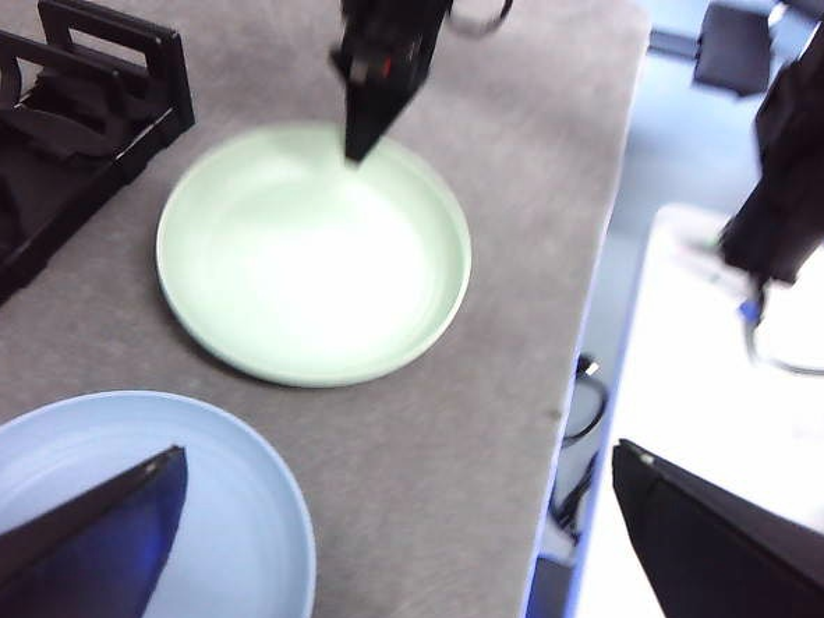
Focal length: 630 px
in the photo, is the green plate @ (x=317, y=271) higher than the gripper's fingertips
yes
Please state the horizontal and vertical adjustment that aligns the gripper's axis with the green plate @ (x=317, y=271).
6.0 cm left, then 4.3 cm down
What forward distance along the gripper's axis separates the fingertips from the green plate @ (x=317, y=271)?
around 33.0 cm
